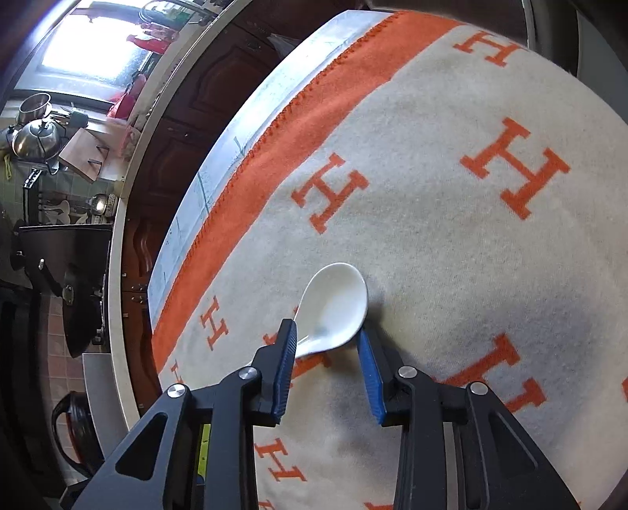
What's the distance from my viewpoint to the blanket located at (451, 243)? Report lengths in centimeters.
approximately 10 cm
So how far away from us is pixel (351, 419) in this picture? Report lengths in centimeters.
approximately 12 cm
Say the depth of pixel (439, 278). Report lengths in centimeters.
approximately 10 cm
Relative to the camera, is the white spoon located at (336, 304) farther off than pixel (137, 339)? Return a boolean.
false
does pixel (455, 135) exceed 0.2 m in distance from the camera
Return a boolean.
false
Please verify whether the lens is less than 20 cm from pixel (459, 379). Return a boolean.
true
